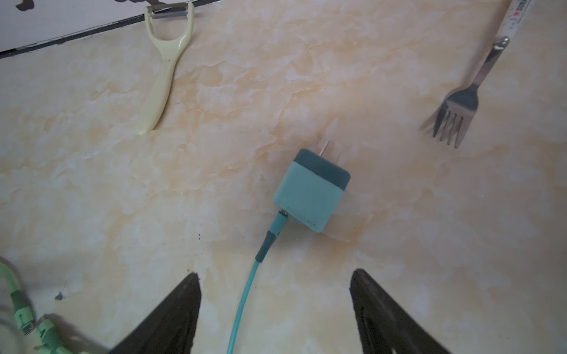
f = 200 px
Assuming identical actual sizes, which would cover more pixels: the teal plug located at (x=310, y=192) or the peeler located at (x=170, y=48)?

The teal plug.

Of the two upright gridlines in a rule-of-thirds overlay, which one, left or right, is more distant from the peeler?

Right.

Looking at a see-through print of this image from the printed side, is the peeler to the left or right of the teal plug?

Left.

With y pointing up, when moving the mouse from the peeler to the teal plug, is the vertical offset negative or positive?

Negative.

